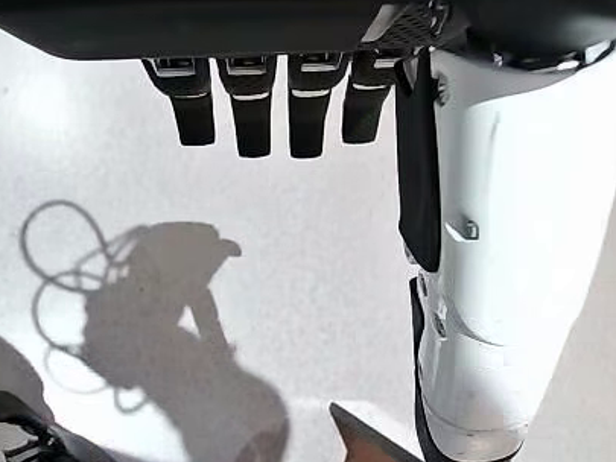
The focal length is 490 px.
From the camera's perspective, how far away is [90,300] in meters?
0.506

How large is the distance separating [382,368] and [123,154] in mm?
397

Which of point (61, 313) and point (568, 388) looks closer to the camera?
point (61, 313)

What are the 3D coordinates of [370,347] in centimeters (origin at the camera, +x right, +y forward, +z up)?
(7.4, 61.3, -13.8)

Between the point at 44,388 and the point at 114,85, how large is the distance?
346 mm

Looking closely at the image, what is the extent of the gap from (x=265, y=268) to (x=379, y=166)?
0.228m

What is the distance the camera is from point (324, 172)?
66.1 centimetres

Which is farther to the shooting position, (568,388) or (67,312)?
(568,388)

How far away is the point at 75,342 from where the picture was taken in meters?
0.491

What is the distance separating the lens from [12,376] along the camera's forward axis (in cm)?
46.5

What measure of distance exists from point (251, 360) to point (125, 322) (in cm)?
14.2

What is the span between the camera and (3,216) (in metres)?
0.495

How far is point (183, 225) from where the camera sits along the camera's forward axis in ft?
1.852

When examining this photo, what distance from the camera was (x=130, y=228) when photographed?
0.541m

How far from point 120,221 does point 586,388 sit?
61.5cm

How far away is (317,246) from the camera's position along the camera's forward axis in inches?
24.66

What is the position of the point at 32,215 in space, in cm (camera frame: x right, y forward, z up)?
(-29.1, 50.6, 1.7)

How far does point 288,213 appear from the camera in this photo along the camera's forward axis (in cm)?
62.4

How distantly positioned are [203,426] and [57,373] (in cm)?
15.4

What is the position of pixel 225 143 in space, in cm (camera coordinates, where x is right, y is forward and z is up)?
(-10.4, 61.6, 11.2)
